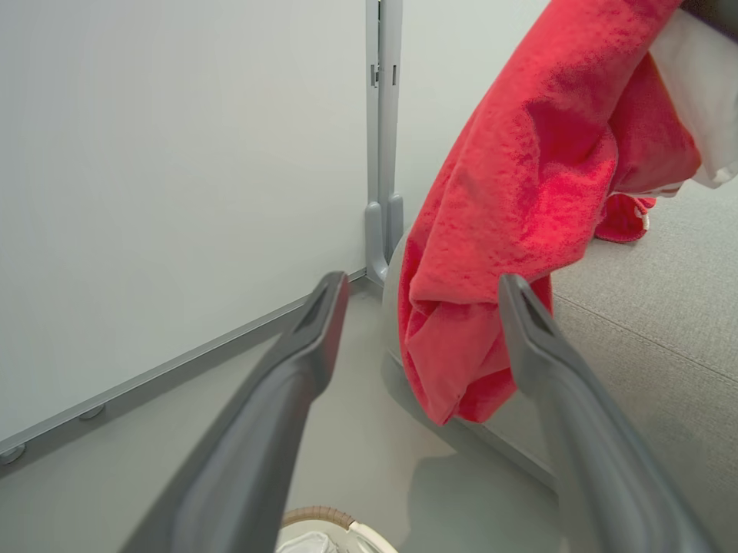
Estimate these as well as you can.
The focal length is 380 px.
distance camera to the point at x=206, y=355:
76.2 centimetres
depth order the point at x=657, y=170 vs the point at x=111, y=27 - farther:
The point at x=111, y=27
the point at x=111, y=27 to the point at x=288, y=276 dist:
44.6 centimetres
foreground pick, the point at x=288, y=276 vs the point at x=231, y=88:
The point at x=231, y=88
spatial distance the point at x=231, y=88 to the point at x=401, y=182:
41.1 centimetres
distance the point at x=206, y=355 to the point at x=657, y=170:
77.9 centimetres
